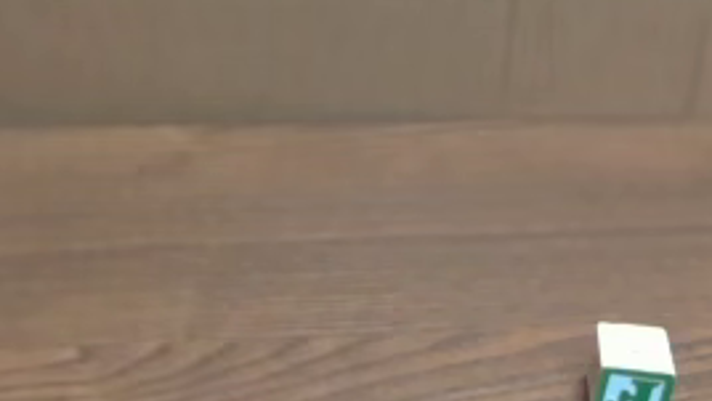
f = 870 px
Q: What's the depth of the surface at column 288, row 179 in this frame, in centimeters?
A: Close to 54 centimeters.
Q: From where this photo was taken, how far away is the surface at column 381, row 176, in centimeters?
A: That's 54 centimeters.
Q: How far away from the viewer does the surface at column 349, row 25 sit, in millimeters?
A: The camera is 598 millimeters from the surface at column 349, row 25.
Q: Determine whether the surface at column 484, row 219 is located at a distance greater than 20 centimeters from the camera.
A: yes
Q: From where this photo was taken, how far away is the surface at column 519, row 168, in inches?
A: About 22 inches.
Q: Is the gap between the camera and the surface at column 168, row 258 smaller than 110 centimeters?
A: yes
